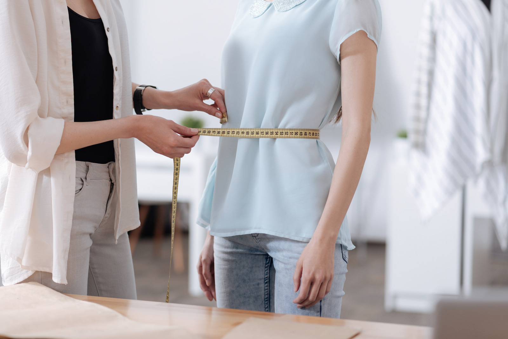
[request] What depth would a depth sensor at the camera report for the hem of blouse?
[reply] 1.38 m
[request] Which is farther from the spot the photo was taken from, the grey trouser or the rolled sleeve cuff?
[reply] the grey trouser
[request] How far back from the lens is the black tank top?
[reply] 1.47 m
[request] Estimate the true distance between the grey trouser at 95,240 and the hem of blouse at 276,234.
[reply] 0.42 m
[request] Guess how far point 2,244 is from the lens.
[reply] 1.37 m
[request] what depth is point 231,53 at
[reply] 1.51 m
